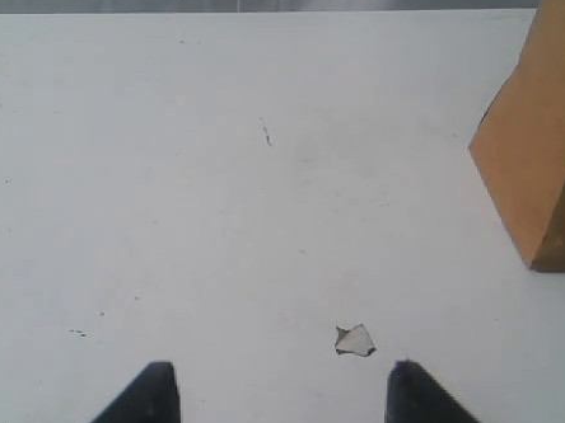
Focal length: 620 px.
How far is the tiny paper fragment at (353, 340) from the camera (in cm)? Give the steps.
Real size ≈ 1.9 cm
Edge pixels: (336, 340), (372, 340)
Size in pixels = 372 - 336 = 36 px
Distance from the camera = focal length * real size / size in pixels = 620 * 1.9 / 36 = 32.7 cm
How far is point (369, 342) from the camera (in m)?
0.339
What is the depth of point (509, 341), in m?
0.346
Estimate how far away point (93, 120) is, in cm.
51.7
